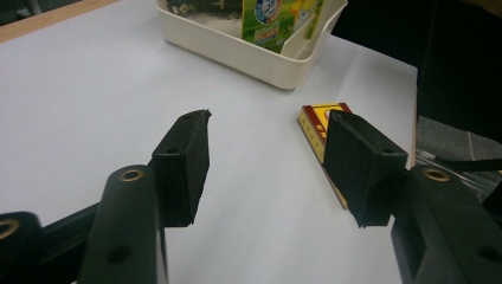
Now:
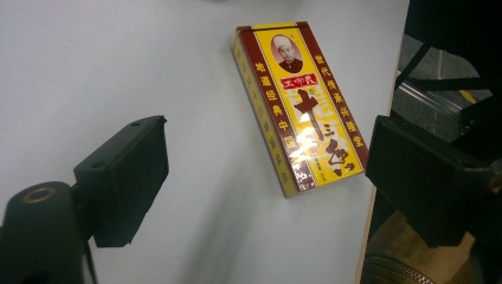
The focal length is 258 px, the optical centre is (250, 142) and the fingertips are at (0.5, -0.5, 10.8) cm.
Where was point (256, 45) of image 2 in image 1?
[315, 115]
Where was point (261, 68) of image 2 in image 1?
[320, 127]
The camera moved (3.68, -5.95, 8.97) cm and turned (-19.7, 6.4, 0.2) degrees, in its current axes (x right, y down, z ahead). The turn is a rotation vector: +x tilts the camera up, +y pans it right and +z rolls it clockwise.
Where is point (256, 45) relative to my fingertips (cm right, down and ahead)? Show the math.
Same point in image 1: (315, 115)
Lens distortion: small
With the camera's turn undone = (315, 115) rotated by (19.7, -6.4, -0.2) degrees = (290, 20)
Disparity in x = 290 - 256 = 34 px
Pixels from centre = 290 - 250 = 40 px
Depth = (focal length * move right - pixels from centre * move ahead) / disparity = (258 * 3.68 - 40 * 8.97) / 34 = (949.44 - 358.8) / 34 = 590.64 / 34 = 17.4 cm
Right of the camera = (x - centre x) * depth / focal length = (256 - 250) * 17.4 / 258 = 0.4 cm
Down from the camera = (y - centre y) * depth / focal length = (45 - 142) * 17.4 / 258 = -6.5 cm
Offset = (right, down, depth) - fingertips = (0.4, -6.5, 17.4) - (0.5, -0.5, 10.8) = (-0.1, -6.0, 6.6) cm
Between the fingers? no
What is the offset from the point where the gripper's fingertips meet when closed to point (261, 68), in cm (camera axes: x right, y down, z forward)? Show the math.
Same point in image 1: (320, 127)
Lens distortion: small
With the camera's turn undone = (320, 127) rotated by (19.7, -6.4, -0.2) degrees = (294, 34)
Disparity in y = 34 - 68 = -34 px
Pixels from centre = 34 - 142 = -108 px
Depth = (focal length * move down - pixels from centre * move ahead) / disparity = (258 * (-5.95) - (-108) * 8.97) / (-34) = (-1535.1 - (-968.76)) / (-34) = -566.34 / (-34) = 16.7 cm
Right of the camera = (x - centre x) * depth / focal length = (261 - 250) * 16.7 / 258 = 0.7 cm
Down from the camera = (y - centre y) * depth / focal length = (68 - 142) * 16.7 / 258 = -4.8 cm
Offset = (right, down, depth) - fingertips = (0.7, -4.8, 16.7) - (0.5, -0.5, 10.8) = (0.2, -4.3, 5.9) cm
Between the fingers? no
